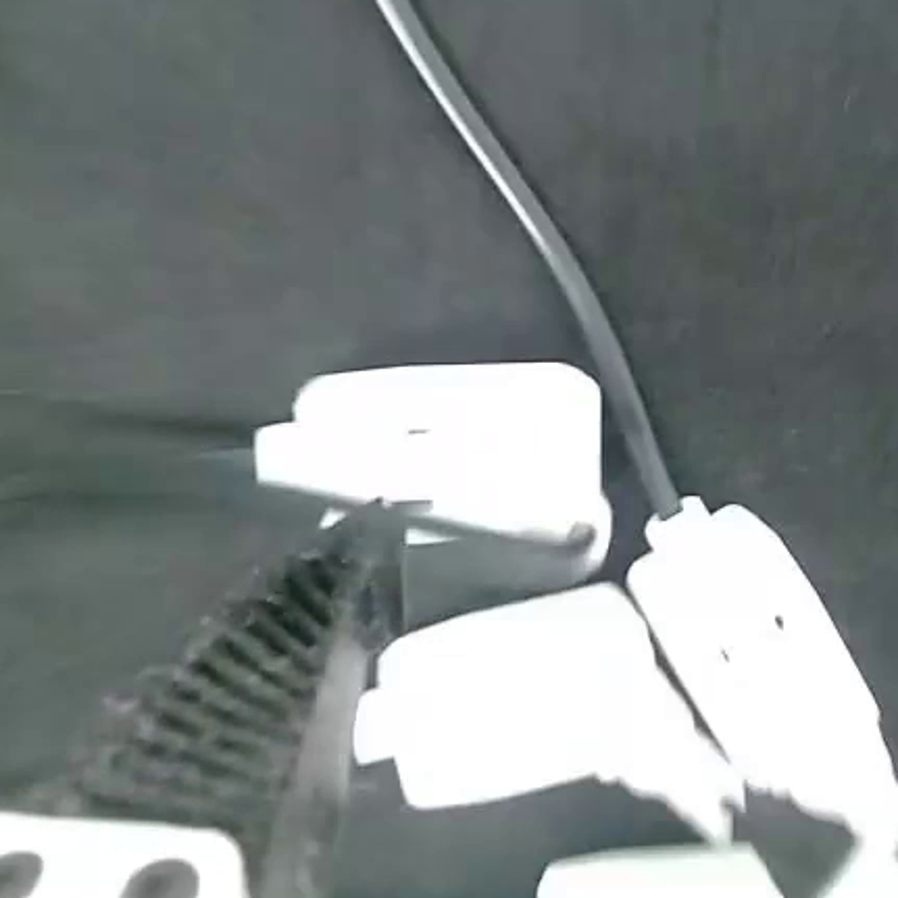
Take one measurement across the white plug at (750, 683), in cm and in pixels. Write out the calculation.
Actual size ≈ 3.2 cm
Edge pixels: (701, 713), (837, 632)
Size in the image = √((837 - 701)² + (713 - 632)²) = 158 px
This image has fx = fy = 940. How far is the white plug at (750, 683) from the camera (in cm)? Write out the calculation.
Distance = focal length · actual size / size in the image = 940 · 3.2 / 158 = 19.0 cm
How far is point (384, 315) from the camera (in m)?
0.166
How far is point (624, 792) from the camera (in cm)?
19.5
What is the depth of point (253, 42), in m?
0.153
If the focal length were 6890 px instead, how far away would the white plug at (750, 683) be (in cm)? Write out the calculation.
Distance = focal length · actual size / size in the image = 6890 · 3.2 / 158 = 139.5 cm
